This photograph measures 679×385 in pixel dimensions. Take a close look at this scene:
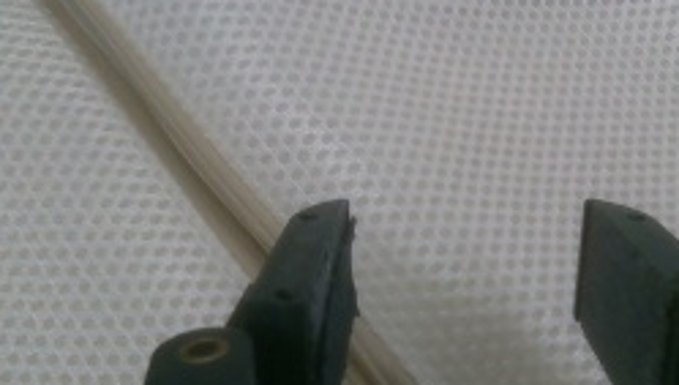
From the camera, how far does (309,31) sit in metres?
0.183

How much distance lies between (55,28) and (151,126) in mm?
45

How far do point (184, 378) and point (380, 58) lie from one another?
0.444ft

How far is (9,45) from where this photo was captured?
175 millimetres

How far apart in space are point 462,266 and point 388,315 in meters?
0.022

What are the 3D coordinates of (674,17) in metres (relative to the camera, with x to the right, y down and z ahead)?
(0.112, -0.059, 0.187)

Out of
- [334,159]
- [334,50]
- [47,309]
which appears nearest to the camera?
[47,309]

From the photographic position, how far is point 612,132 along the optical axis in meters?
0.170

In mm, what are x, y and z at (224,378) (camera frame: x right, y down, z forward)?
(-12, 19, 63)

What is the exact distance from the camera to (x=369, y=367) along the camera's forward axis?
134mm

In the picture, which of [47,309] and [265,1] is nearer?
[47,309]

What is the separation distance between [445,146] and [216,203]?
65 mm

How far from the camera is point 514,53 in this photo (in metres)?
0.183

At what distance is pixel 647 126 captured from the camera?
17.1 centimetres

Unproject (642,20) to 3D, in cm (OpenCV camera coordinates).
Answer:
(10.0, -5.7, 18.6)

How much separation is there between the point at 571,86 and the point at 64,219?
0.145m

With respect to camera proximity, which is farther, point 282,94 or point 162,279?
point 282,94

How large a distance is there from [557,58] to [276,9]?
0.089 m

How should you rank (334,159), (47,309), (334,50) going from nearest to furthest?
(47,309), (334,159), (334,50)

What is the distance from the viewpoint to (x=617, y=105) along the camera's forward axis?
0.572 feet

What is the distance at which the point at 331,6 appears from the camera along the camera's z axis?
7.38 inches

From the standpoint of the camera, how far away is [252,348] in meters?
0.068

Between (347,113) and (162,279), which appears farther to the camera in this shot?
(347,113)
